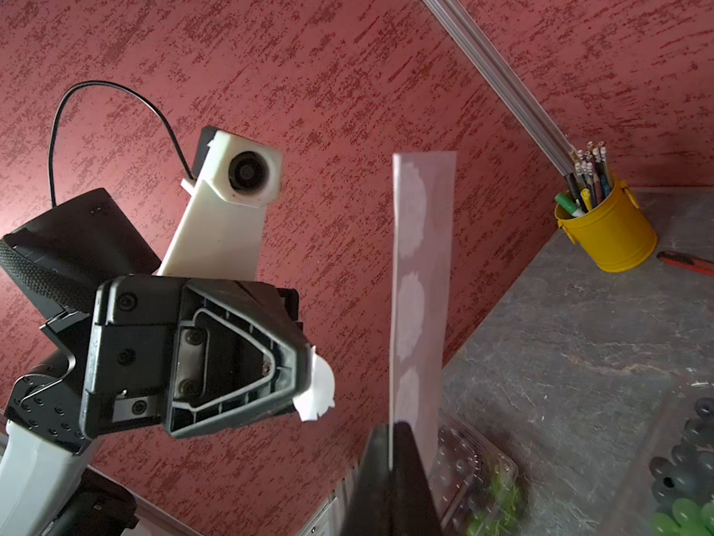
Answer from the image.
The camera sees the spot at [631, 133] at a depth of 55 cm.
The pencil cup seen at [606, 230] is farther from the camera than the small white peeled sticker seen at [319, 388] by 36 cm.
The straight-line distance between the pencil cup seen at [606, 230] and the spot at [522, 426] is 29 cm.
